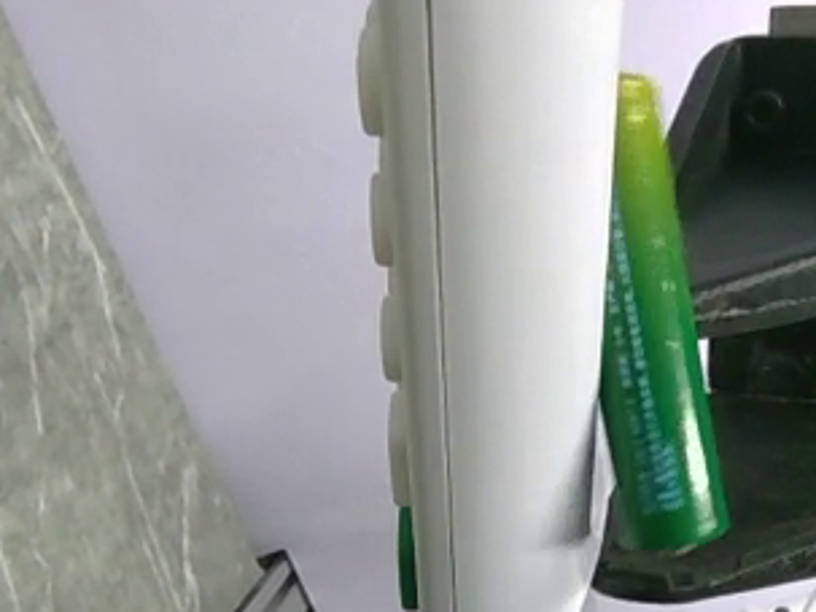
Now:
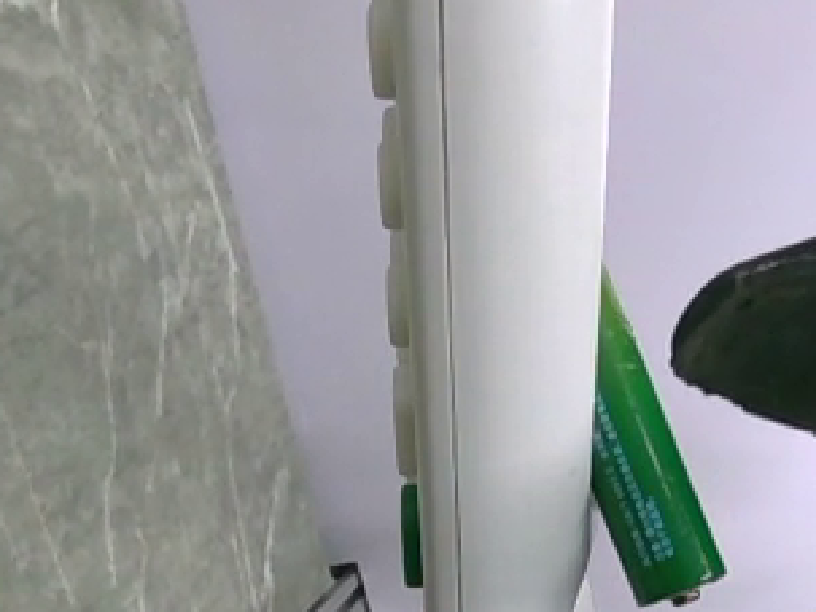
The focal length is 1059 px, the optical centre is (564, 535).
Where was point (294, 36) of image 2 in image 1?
[124, 16]
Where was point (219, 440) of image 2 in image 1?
[113, 448]
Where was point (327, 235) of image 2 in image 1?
[195, 220]
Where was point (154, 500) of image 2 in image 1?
[50, 519]
